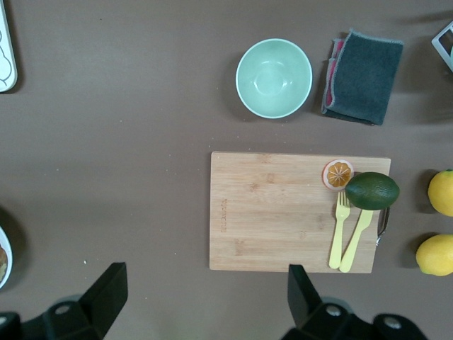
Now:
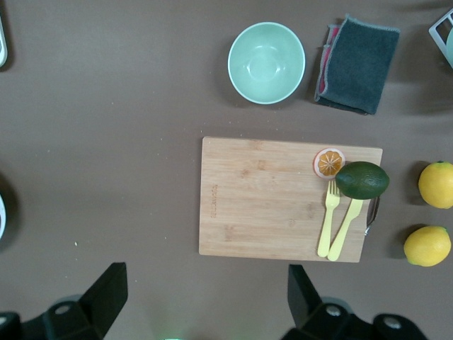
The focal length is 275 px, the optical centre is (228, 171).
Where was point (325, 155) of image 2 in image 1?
[333, 166]
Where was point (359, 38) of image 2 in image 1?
[363, 51]
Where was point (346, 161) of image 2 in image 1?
[355, 172]
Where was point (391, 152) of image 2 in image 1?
[399, 162]
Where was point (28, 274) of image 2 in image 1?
[37, 294]
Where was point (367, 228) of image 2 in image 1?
[378, 238]
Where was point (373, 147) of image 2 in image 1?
[381, 157]
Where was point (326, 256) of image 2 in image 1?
[338, 268]
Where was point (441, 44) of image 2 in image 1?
[444, 55]
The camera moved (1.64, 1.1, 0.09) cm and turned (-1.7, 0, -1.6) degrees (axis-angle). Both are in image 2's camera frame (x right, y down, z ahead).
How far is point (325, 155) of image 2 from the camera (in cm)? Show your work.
Same point in image 1: (333, 166)
Lens distortion: small
With the camera's turn undone = (333, 166) rotated by (1.7, 0, 1.6) degrees = (333, 161)
Shift in x = 333 - 325 = 8 px, too small to triangulate
Depth by eye ≈ 49.7 cm
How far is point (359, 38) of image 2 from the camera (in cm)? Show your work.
Same point in image 1: (363, 51)
Lens distortion: small
With the camera's turn undone = (363, 51) rotated by (1.7, 0, 1.6) degrees = (368, 45)
Shift in x = 368 - 359 = 9 px, too small to triangulate
Depth by eye ≈ 44.4 cm
